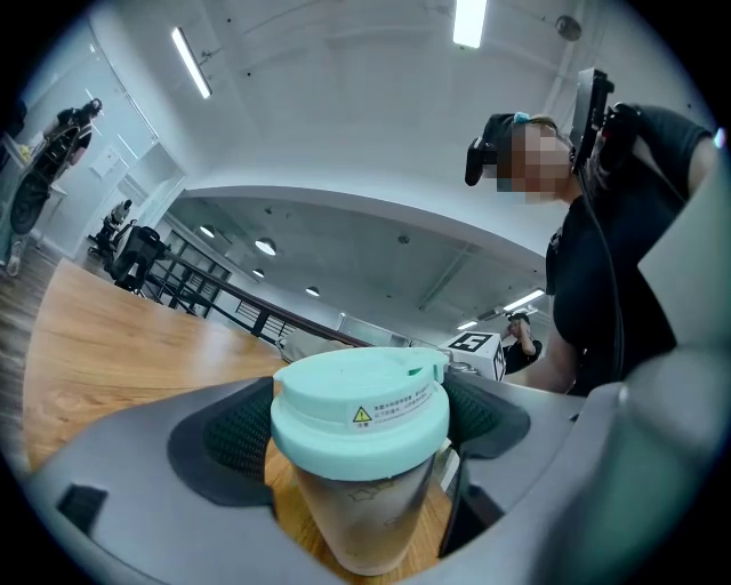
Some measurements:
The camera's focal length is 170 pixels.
**I'm trying to figure out if the surface at x=288, y=216 or the surface at x=256, y=147 is closer to the camera. Which?**
The surface at x=256, y=147.

**Tell me the distance between the surface at x=288, y=216 and the surface at x=310, y=218. Use metres. Round it.**
0.6 m.

**If I'm looking through this camera, how far away is the surface at x=326, y=210? Use metres. Round it.**
3.3 m.

**Of the two, the surface at x=382, y=311 and the surface at x=229, y=163, which is closest to the camera?**
The surface at x=229, y=163.

**The surface at x=403, y=221 and the surface at x=310, y=218: which is further from the camera?**
The surface at x=310, y=218.

**distance from the surface at x=326, y=210 to the surface at x=229, y=163? Use metres. Round it.**
2.0 m.

**Any idea how far the surface at x=403, y=221 is from the surface at x=256, y=147? Use metres. Round it.**
3.0 m.

